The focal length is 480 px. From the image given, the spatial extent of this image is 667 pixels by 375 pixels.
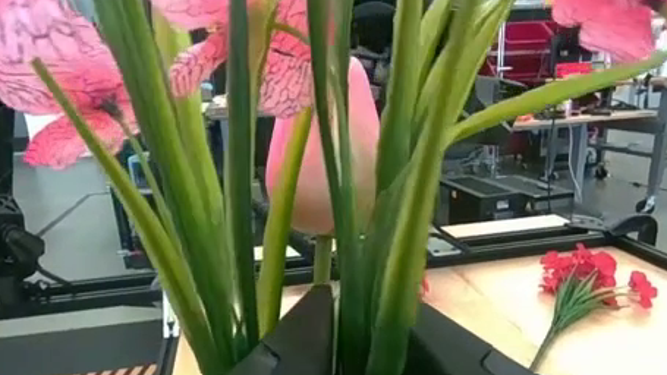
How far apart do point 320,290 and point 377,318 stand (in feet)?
0.052

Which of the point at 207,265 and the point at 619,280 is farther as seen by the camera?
the point at 619,280

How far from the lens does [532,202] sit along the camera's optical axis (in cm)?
232.9

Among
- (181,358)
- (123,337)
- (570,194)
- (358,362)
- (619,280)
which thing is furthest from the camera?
(570,194)

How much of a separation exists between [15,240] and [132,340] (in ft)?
5.574

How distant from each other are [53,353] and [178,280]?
241.0 cm

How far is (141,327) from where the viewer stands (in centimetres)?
224.9

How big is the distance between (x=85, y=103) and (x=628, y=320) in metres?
0.669

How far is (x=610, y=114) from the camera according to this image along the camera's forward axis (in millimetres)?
3368

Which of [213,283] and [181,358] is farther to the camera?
[181,358]

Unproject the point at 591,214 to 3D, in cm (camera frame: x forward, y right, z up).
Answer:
(346.3, 183.5, -19.8)

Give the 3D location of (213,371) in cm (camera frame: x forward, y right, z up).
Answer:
(10.2, -2.7, -4.1)

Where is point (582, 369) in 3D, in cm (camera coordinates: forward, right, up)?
(50.1, 26.3, -19.3)

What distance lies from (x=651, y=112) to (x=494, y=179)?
1.497 m

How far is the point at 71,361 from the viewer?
1.982 metres

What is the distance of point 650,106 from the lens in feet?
11.278

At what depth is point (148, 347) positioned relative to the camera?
2.067m

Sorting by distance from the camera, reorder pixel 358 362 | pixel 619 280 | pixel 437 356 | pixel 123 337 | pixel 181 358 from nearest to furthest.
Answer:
pixel 437 356
pixel 358 362
pixel 181 358
pixel 619 280
pixel 123 337

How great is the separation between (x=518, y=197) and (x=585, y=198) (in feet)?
6.098

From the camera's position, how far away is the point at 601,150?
14.298 feet

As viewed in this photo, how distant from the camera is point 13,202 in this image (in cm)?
65.0

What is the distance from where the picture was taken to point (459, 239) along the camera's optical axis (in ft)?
2.717

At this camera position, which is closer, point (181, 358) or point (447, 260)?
point (181, 358)
